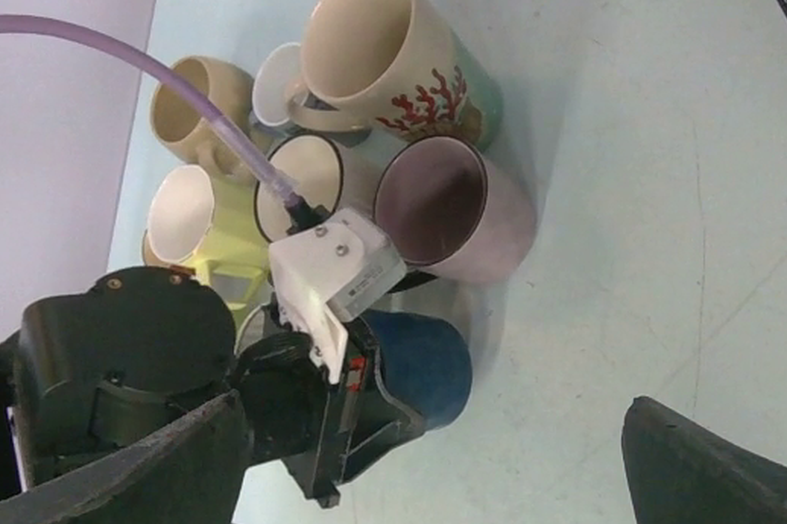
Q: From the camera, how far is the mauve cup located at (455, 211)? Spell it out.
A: forty-nine centimetres
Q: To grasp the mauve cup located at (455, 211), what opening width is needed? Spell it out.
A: eleven centimetres
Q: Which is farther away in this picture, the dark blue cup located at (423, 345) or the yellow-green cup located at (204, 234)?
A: the yellow-green cup
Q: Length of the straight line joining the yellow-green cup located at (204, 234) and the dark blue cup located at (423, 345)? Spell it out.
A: twenty-one centimetres
